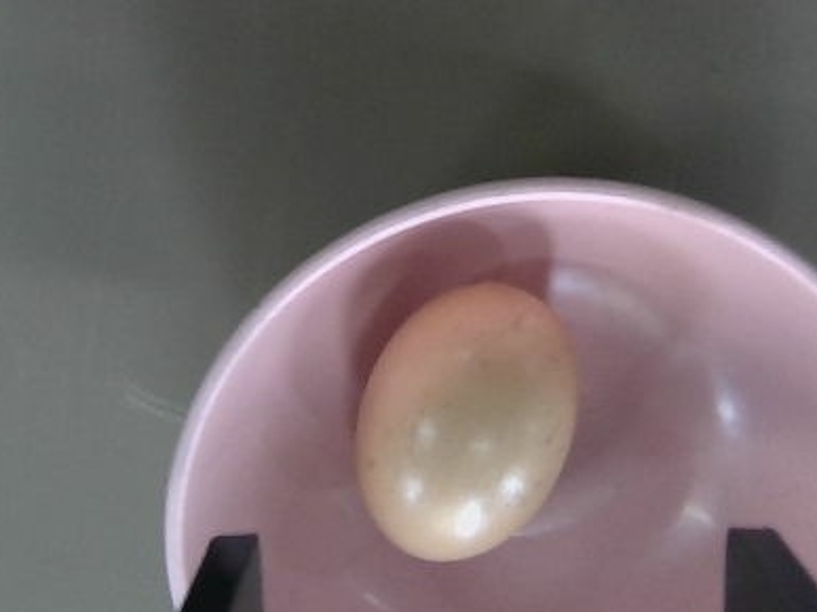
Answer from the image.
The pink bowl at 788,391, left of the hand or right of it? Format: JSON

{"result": "right"}

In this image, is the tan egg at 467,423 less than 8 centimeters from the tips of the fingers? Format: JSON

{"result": true}

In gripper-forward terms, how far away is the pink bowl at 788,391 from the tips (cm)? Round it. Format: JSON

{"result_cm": 3}

